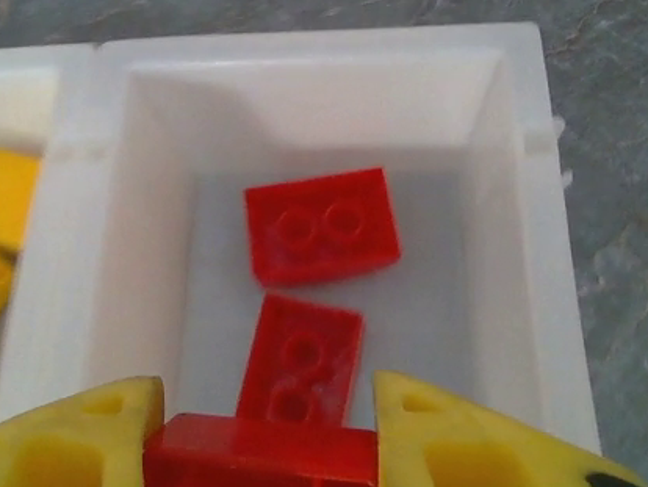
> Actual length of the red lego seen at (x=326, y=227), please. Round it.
About 5cm.
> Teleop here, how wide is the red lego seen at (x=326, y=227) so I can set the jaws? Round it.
About 3cm.
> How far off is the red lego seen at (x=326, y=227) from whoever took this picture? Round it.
About 20cm.
